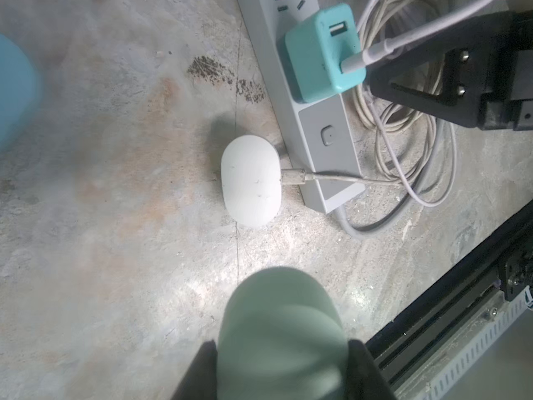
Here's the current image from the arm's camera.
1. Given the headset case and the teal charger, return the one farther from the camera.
The headset case
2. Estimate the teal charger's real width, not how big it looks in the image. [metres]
0.041 m
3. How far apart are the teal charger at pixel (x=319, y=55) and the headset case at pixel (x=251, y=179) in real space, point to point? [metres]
0.081 m
